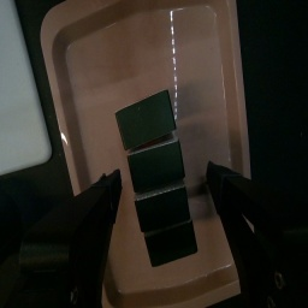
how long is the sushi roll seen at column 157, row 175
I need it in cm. 3.7 cm
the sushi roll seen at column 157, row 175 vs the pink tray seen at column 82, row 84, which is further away The pink tray
